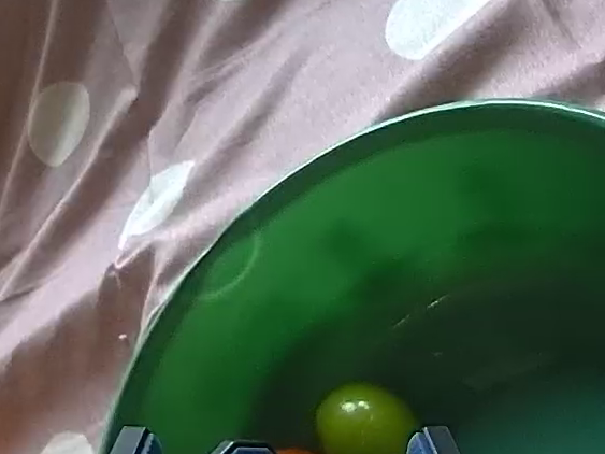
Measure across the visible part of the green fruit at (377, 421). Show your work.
Real size ≈ 3.4 cm
Endpoints: (317, 432), (414, 415)
Apparent size = sqrt((414 - 317)^2 + (432 - 415)^2) = 98 px
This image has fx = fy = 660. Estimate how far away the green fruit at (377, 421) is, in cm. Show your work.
Distance from the camera = focal length * real size / apparent size = 660 * 3.4 / 98 = 22.9 cm
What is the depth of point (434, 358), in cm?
23.5
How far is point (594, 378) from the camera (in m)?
0.194
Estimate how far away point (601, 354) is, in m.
0.195
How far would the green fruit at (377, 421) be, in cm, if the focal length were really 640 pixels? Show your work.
Distance from the camera = focal length * real size / apparent size = 640 * 3.4 / 98 = 22.2 cm
